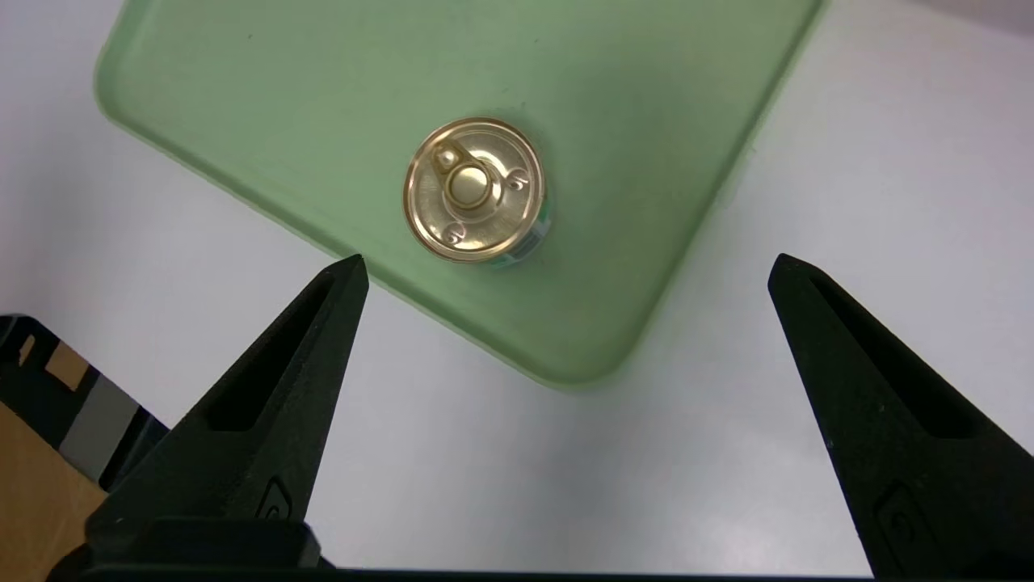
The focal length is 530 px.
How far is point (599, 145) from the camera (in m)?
0.26
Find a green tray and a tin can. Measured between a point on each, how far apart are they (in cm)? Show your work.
Green tray: pixel (292, 94), depth ≈ 30.3 cm
Tin can: pixel (475, 207), depth ≈ 23.1 cm
Gap across the image ≈ 13.7 cm
Depth gap = 30.3 - 23.1 = 7.2 cm
Distance = √(gap across the image² + depth gap²) = √(13.7² + 7.2²) = 15.5 cm
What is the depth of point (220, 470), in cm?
6.6
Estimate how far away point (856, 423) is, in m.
0.08
